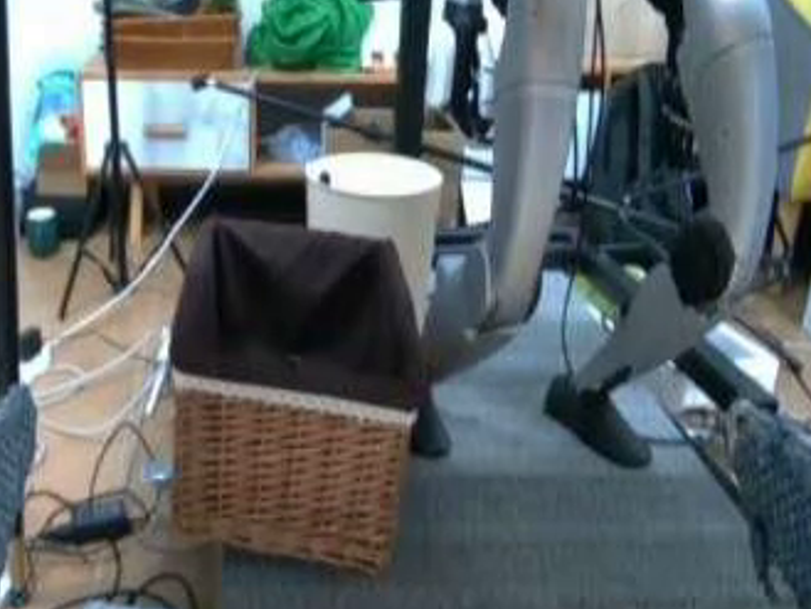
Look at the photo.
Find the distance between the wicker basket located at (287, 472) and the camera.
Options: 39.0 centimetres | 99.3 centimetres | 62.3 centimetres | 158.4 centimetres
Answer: 99.3 centimetres
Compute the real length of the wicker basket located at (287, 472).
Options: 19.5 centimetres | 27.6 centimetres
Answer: 27.6 centimetres
